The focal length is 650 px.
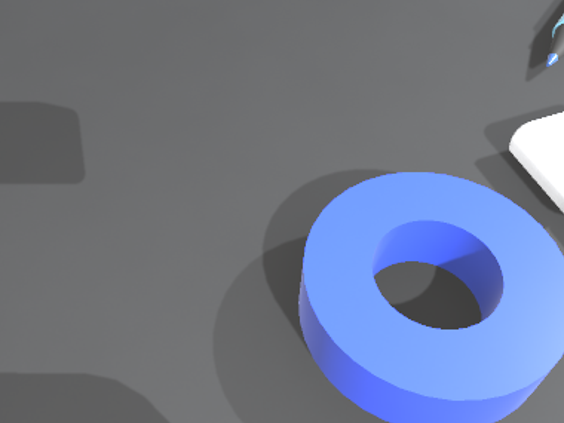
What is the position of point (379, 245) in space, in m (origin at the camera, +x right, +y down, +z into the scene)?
(0.025, 0.009, 0.170)

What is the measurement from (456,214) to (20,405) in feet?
0.394

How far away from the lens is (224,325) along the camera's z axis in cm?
17.2

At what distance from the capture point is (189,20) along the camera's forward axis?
25.5 centimetres

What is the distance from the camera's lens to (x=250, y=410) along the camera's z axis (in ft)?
0.520

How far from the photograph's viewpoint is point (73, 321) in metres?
0.171

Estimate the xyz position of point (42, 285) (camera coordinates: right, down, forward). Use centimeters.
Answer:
(-6.6, 2.0, 17.8)

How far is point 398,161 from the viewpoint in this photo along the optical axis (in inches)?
8.35

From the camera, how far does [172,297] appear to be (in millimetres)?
177

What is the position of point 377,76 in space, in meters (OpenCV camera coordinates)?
(0.035, -0.049, 0.238)

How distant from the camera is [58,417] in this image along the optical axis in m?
0.155

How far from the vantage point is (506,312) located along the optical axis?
15.7 centimetres

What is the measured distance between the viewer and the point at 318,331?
156 millimetres
